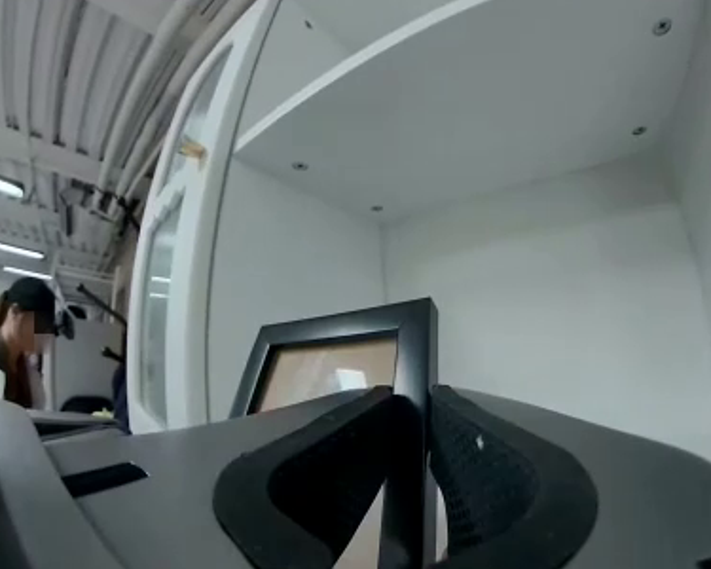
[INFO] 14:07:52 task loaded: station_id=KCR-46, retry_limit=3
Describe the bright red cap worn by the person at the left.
The cap worn by the person at the left is black, not red.
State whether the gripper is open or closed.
Closed on the frame's edge
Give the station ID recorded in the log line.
The station ID in the log line is KCR-46.
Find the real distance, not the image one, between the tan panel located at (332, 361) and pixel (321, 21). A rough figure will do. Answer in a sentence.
I'd say 49 centimeters.
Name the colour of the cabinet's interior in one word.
White
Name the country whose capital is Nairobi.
Kenya
